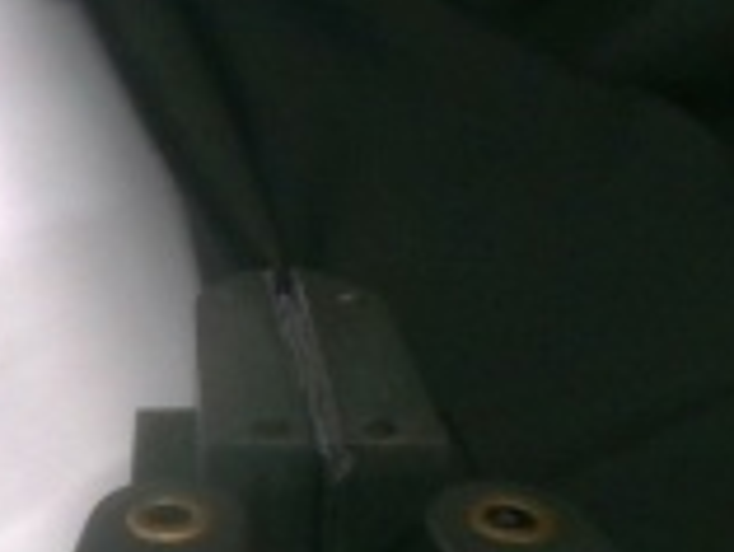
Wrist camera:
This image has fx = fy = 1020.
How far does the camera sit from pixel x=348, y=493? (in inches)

3.0 in

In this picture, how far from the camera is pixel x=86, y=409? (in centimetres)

12.3 cm

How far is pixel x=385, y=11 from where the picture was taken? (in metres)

0.144 m

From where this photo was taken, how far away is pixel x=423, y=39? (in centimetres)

14.6 cm

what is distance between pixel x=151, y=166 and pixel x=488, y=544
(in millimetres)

75 mm

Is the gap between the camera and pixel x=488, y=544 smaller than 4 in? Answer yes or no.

Yes

